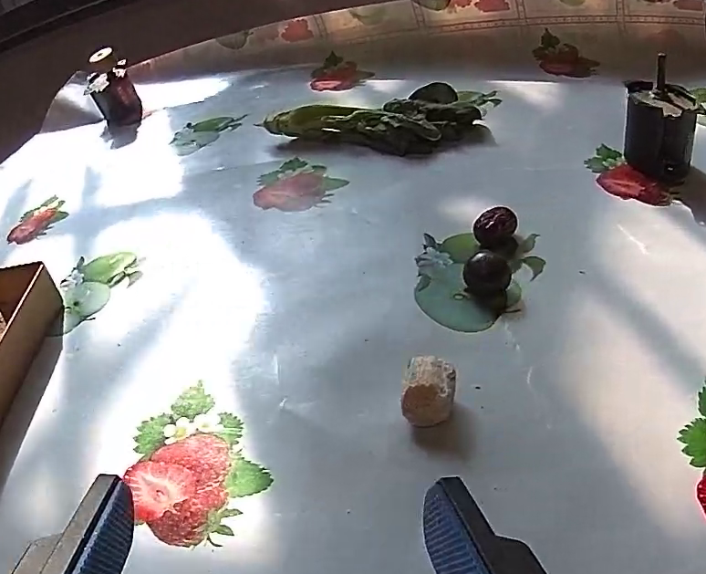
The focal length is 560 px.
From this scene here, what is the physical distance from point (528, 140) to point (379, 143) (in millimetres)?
126

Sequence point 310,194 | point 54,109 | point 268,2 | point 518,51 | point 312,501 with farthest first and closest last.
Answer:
point 268,2, point 54,109, point 518,51, point 310,194, point 312,501

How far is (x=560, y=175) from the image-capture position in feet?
1.307

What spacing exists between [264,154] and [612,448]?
386mm

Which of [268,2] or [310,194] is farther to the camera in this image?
[268,2]

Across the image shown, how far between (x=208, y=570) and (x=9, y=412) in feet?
0.585

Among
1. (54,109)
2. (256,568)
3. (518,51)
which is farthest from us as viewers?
(54,109)

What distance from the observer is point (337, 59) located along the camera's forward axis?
2.145 feet

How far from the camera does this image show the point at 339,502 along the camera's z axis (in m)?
0.223

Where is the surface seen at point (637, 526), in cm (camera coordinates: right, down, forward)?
(11.9, 9.2, 19.1)

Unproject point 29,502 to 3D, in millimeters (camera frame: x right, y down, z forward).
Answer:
(-163, 109, 236)

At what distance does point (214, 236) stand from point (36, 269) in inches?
5.23

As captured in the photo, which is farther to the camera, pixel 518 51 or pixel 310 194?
pixel 518 51

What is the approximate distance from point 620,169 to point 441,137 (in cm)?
15.0

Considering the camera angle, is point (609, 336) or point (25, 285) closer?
point (609, 336)

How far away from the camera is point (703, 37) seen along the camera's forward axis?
0.537m

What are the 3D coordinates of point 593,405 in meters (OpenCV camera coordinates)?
(0.113, 0.052, 0.240)

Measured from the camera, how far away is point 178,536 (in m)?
0.217

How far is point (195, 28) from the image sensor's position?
125.6 cm

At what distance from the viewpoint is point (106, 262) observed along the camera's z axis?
1.303 ft

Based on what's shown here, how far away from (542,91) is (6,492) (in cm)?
56.6

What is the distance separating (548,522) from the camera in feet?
0.659

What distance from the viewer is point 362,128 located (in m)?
0.469
